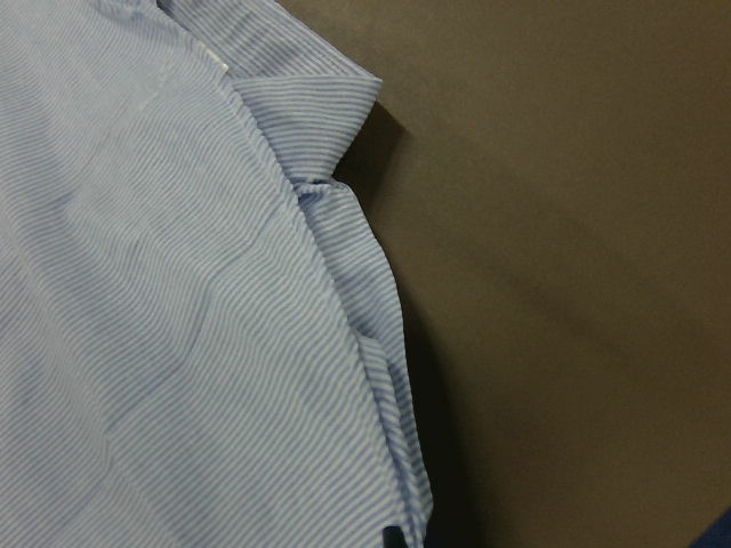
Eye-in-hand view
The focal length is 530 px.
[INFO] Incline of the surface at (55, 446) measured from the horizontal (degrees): 6
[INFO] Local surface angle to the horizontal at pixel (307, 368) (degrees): 21
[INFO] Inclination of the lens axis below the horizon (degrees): 74
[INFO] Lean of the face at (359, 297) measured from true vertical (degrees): 63
